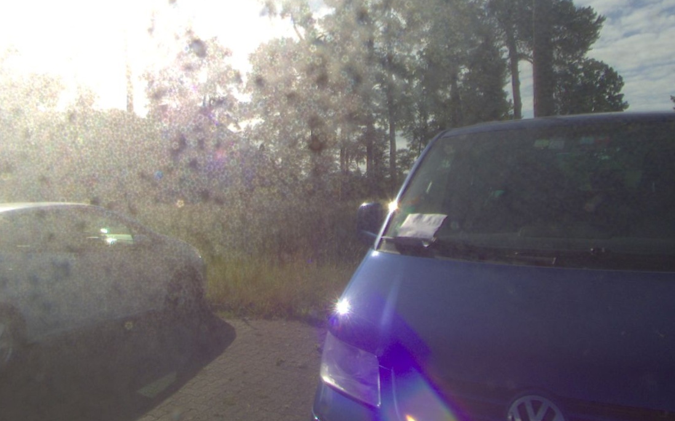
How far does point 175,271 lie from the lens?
694 centimetres

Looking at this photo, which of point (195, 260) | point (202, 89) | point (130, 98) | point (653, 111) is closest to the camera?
point (653, 111)

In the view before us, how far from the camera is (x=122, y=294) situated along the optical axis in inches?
245

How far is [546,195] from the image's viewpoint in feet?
12.9

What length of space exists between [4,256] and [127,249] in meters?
1.43

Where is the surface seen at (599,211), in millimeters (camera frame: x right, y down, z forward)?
(2156, 5, 5345)

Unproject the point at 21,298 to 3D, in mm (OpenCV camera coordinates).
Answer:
(-2817, 756, 5115)

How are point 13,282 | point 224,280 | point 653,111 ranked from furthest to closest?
point 224,280 → point 13,282 → point 653,111

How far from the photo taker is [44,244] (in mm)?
5413

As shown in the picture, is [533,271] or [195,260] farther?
[195,260]

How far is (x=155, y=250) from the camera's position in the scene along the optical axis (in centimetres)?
674

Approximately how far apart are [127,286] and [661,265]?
5.26 m

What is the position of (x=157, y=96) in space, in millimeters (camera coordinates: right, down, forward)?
(-18809, -11434, 60741)

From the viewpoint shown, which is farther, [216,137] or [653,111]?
[216,137]

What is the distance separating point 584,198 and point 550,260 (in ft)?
10.6

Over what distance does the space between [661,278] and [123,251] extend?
5.33m

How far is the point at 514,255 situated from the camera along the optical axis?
8.27 ft

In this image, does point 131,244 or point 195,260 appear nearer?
point 131,244

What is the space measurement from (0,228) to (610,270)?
4.88m

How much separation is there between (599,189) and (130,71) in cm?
3032

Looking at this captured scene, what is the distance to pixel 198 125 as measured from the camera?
208 ft

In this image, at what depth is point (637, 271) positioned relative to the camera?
230 cm

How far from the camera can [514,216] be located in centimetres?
394
